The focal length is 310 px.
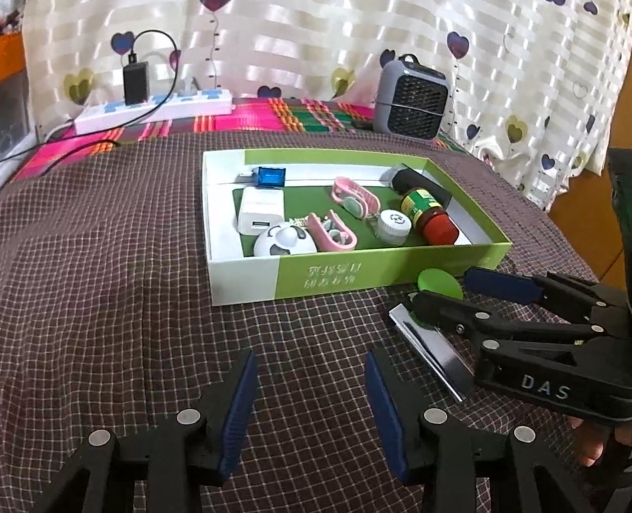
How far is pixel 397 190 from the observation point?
304 mm

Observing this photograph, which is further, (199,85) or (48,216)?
(199,85)

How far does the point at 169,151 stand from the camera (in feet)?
0.97

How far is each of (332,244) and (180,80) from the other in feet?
1.46

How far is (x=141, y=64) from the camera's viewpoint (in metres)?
0.34

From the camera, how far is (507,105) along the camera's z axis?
0.60 metres

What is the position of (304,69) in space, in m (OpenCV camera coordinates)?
(-0.019, -0.347, 0.494)

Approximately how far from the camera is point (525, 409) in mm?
150

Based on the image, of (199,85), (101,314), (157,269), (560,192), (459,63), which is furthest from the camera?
(560,192)

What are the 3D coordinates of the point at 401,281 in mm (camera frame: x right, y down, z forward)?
(60, 17, 209)

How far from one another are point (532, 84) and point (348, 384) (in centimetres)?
82.3

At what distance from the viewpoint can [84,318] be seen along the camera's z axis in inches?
5.80

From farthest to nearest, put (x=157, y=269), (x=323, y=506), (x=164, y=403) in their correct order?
(x=157, y=269) > (x=164, y=403) > (x=323, y=506)

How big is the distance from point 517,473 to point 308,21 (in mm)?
594

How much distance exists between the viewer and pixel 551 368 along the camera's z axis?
82mm

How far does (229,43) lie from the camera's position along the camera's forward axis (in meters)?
0.41

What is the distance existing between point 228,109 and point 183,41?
16.3cm

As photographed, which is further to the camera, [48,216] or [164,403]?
[48,216]

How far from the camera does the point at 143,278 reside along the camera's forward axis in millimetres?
175

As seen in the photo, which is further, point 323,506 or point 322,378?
point 322,378

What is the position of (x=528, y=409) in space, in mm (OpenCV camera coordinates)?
(143, 99, 150)

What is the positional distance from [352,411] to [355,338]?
0.149ft

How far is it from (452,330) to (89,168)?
0.33 metres
